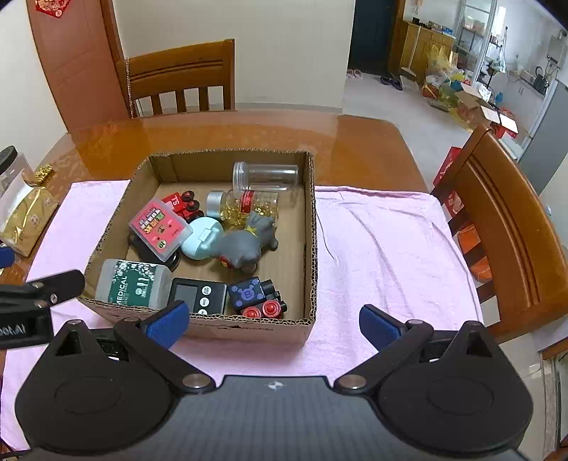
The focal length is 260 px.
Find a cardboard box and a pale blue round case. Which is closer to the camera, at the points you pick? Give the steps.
Cardboard box: pixel (312, 248), depth ≈ 26.1 cm
Pale blue round case: pixel (202, 237), depth ≈ 31.0 cm
Compare the depths: 26.1 < 31.0
Closer to the camera: cardboard box
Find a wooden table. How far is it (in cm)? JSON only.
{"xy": [248, 131], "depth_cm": 51.5}
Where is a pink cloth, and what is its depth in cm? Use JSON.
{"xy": [383, 241], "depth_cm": 35.5}
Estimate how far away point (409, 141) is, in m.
1.858
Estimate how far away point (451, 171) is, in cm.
46.1
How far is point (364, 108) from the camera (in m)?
2.131
